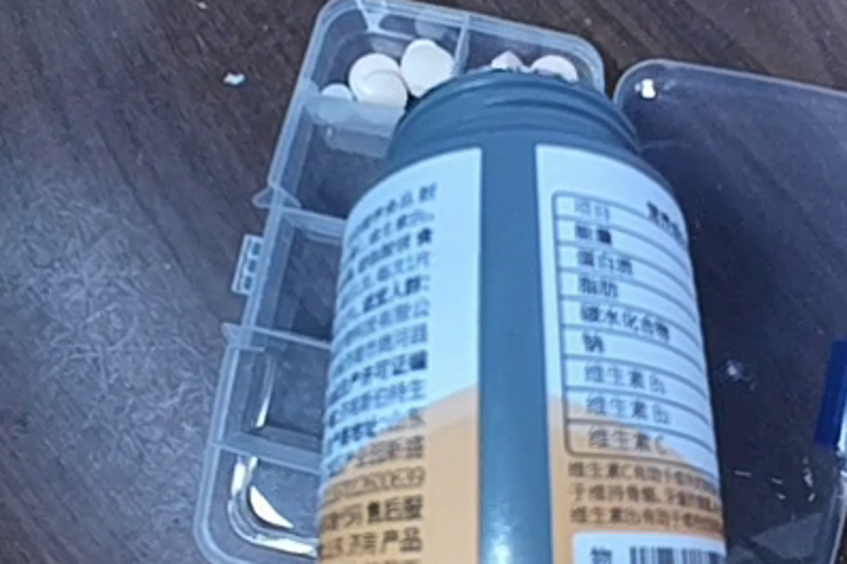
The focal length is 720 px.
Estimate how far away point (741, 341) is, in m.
0.164
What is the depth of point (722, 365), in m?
0.163
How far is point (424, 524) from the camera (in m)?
0.067
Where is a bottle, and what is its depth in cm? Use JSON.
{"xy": [522, 416], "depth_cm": 7.1}
